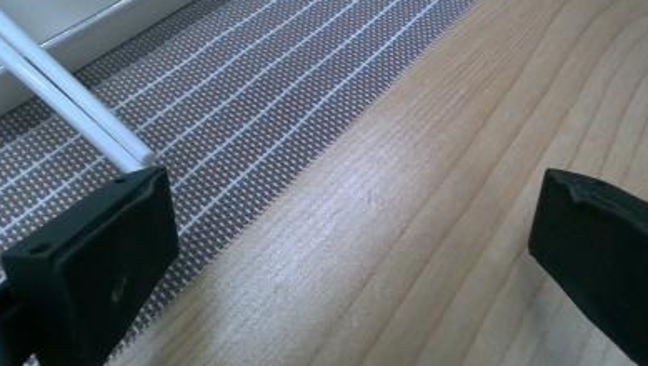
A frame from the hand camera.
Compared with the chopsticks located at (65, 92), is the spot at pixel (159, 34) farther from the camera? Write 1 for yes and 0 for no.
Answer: 1
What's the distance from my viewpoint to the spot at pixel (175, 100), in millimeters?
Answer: 126
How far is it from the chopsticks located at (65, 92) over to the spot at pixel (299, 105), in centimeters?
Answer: 6.7
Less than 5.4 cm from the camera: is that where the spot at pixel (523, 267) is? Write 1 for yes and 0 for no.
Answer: 0
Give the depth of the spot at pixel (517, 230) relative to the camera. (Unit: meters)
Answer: 0.108
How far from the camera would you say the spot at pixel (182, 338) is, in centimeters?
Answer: 9.2
